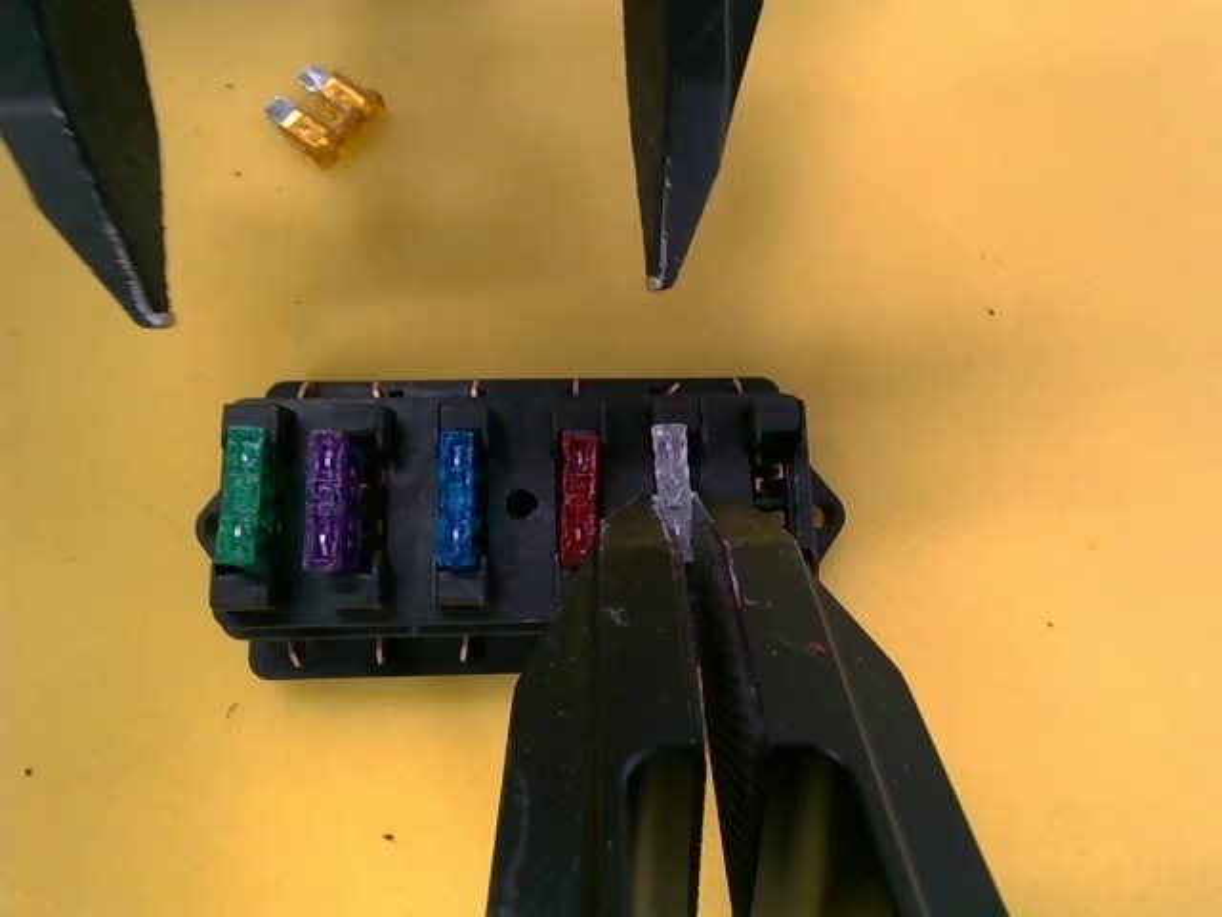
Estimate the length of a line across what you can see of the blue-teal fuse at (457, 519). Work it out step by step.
True size ≈ 2.1 cm
Edge pixels: (457, 430), (457, 568)
Size in pixels = 568 - 430 = 138 px
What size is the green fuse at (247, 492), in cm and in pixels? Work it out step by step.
True size ≈ 2.1 cm
Edge pixels: (240, 567), (254, 428)
Size in pixels = sqrt((254 - 240)^2 + (567 - 428)^2) = 140 px
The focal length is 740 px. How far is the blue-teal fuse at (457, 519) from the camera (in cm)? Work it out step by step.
Distance = focal length * true size / size in pixels = 740 * 2.1 / 138 = 11.3 cm
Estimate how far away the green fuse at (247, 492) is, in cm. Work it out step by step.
Distance = focal length * true size / size in pixels = 740 * 2.1 / 140 = 11.1 cm
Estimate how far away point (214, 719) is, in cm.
12.6
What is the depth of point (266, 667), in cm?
12.1
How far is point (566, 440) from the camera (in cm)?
11.6
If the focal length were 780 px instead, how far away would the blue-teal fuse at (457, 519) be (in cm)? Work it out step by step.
Distance = focal length * true size / size in pixels = 780 * 2.1 / 138 = 11.9 cm
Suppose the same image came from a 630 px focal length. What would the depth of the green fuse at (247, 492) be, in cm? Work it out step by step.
Distance = focal length * true size / size in pixels = 630 * 2.1 / 140 = 9.4 cm
